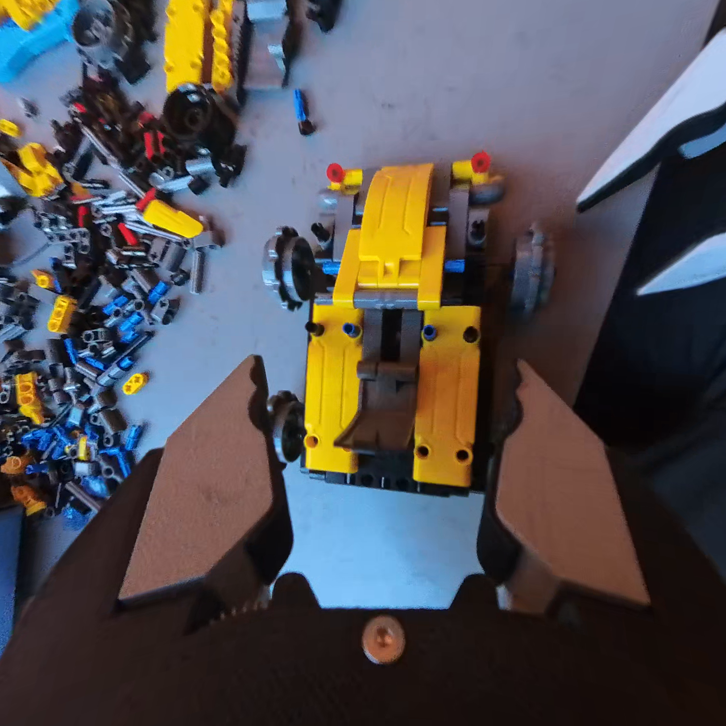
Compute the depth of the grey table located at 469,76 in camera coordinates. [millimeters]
~191 mm
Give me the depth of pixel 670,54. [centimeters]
~17 cm
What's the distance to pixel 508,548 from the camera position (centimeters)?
~6 cm
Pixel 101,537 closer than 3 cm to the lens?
No
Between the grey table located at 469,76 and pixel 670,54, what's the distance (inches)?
~4 in
